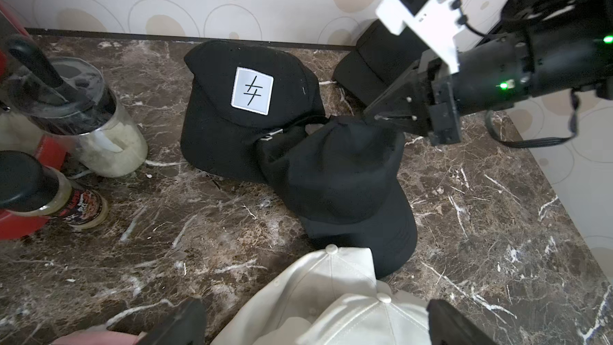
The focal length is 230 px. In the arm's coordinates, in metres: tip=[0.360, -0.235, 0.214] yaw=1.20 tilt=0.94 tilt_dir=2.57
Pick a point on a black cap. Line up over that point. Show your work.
Black cap: pixel (256, 90)
Going straight down, the gripper lands at: (269, 301)
Offset right in the image ~ -0.042 m
Offset up in the image ~ 0.239 m
Image right, in the arm's axes = (cos(yaw), sin(yaw)) = (cos(1.20), sin(1.20)) = (0.362, 0.932)
Image up, in the arm's axes = (-sin(yaw), cos(yaw)) = (-0.932, 0.362)
Move = offset right * image right + offset up * image up = -0.042 * (0.362, 0.932) + 0.239 * (-0.932, 0.362) = (-0.238, 0.047) m
New position = tip + move = (0.360, -0.235) + (-0.238, 0.047) = (0.122, -0.188) m
Distance to move = sqrt((-0.238)**2 + 0.047**2) = 0.243 m
Lined up already (within 0.02 m)? 0.243 >= 0.02, so no
